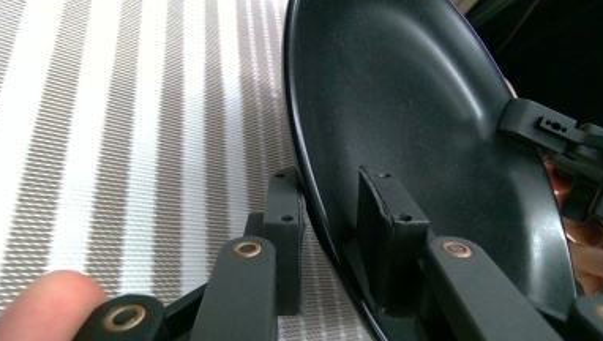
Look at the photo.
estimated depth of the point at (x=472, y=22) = 150.1cm
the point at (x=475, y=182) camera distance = 20.0cm
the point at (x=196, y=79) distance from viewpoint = 18.8cm
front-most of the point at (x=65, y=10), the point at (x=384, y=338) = The point at (x=384, y=338)
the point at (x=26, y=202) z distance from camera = 11.6cm
